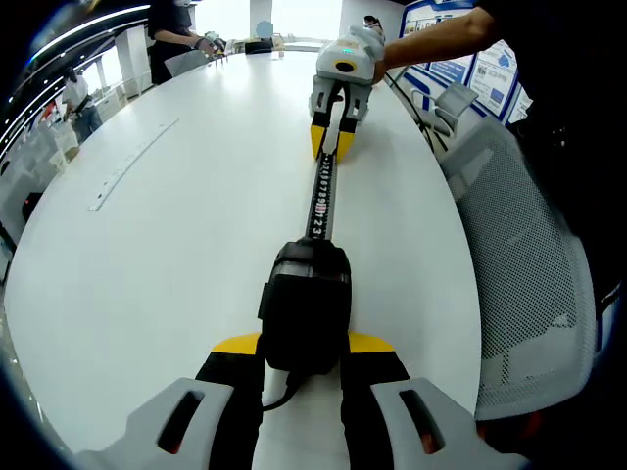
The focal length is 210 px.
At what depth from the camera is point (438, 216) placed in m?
0.258

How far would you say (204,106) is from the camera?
0.419 metres

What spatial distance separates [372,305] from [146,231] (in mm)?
280

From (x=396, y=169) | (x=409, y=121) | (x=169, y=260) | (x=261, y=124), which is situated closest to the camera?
(x=169, y=260)

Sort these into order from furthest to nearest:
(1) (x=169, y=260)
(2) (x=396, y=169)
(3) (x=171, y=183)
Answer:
(2) (x=396, y=169) > (3) (x=171, y=183) > (1) (x=169, y=260)

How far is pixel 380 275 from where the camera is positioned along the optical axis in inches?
8.04

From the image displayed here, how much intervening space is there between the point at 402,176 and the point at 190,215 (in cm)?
31.0

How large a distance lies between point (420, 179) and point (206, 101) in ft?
1.904

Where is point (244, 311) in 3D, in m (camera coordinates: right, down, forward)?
(-0.059, 0.066, 0.172)

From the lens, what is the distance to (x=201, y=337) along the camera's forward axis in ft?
0.504

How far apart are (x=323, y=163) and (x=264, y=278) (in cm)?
17.6

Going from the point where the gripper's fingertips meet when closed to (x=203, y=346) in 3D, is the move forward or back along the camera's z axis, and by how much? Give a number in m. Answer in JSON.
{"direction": "forward", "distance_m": 0.034}

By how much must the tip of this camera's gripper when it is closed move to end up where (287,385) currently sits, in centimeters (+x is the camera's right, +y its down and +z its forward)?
(-2.0, 5.4, 1.4)

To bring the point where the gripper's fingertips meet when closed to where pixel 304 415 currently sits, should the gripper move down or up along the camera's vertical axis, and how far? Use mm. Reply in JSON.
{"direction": "down", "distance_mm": 89}

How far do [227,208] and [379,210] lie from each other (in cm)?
18.8

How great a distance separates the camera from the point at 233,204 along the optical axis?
237 mm

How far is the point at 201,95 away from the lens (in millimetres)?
480

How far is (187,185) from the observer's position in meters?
0.250

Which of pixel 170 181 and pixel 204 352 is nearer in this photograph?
pixel 204 352

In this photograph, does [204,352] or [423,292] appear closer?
[204,352]

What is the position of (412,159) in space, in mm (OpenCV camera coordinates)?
(193, -148, 331)

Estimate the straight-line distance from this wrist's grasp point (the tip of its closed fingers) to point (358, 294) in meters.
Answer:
0.088

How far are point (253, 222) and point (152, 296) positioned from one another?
141 millimetres

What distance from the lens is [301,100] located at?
0.441 metres

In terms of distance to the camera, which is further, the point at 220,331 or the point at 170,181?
the point at 170,181

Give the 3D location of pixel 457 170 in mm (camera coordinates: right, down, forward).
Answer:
(280, -128, 304)

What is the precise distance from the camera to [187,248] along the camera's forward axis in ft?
0.654
